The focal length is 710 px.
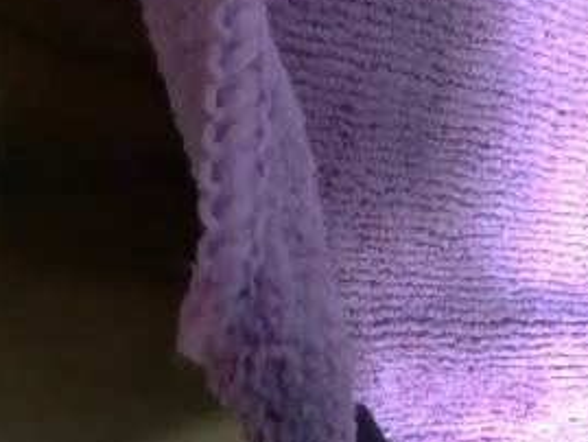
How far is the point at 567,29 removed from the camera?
11.1 cm

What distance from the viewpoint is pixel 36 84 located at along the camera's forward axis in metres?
0.080

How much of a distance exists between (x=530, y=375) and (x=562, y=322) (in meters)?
0.011

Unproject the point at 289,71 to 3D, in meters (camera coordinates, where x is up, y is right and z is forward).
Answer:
(0.019, -0.001, 0.091)

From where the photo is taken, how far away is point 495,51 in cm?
10.5

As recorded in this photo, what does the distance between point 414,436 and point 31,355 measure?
6.1cm

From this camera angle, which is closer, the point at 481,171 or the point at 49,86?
the point at 49,86

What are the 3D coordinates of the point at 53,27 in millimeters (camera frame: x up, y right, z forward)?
(22, -27, 79)

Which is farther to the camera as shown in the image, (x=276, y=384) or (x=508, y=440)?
(x=508, y=440)

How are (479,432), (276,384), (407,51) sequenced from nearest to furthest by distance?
(276,384)
(407,51)
(479,432)

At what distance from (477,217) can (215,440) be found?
5.2 cm

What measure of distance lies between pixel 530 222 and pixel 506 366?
0.025 m

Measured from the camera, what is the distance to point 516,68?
10.8 cm

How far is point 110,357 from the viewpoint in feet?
0.309

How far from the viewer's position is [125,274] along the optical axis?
3.61 inches

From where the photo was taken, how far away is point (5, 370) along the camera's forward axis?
8.8 centimetres

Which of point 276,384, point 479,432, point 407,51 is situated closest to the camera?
point 276,384

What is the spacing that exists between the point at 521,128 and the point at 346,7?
3.7 centimetres

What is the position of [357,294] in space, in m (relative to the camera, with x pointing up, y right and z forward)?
(-0.011, 0.009, 0.104)

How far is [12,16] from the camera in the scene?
0.250 ft

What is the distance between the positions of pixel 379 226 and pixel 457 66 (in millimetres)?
26

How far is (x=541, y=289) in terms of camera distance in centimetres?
12.2

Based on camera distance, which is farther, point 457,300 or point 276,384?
point 457,300
